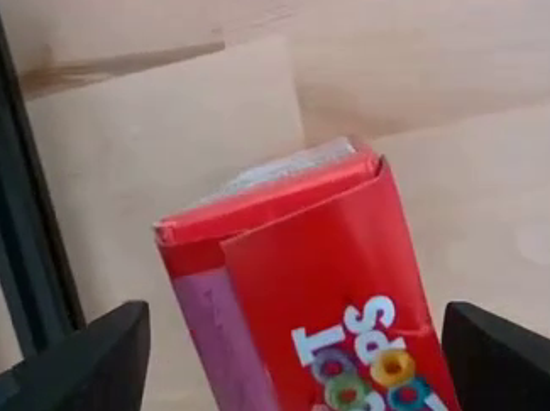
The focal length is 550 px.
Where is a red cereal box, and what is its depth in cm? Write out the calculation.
Location: (290, 259)
Edges: (215, 396), (433, 330)
Size in the image = sqrt((433 - 215)**2 + (396 - 330)**2) = 228 px
Physical size ~ 4.0 cm
Depth = focal length * physical size / size in the image = 550 * 4.0 / 228 = 9.6 cm
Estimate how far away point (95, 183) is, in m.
0.221
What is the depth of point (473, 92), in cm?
20.2
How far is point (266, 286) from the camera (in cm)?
9.3
